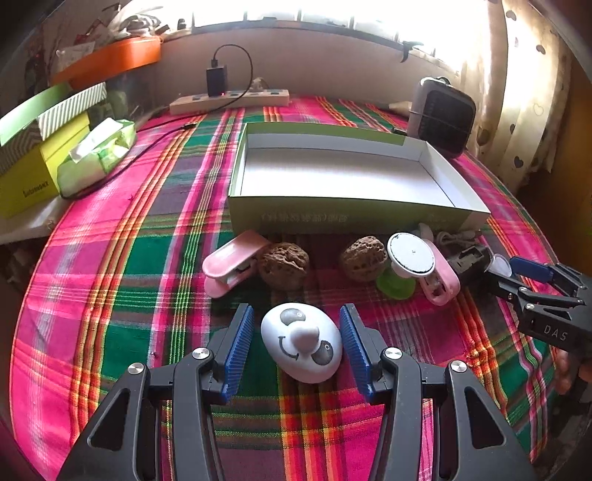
For my depth test, please say which of the green-and-white box at pixel (299, 177) and the white dome toy at pixel (300, 338) is the farther object.
green-and-white box

The pink clip at pixel (233, 262): how long? Answer in cm. Just the number.
4.7

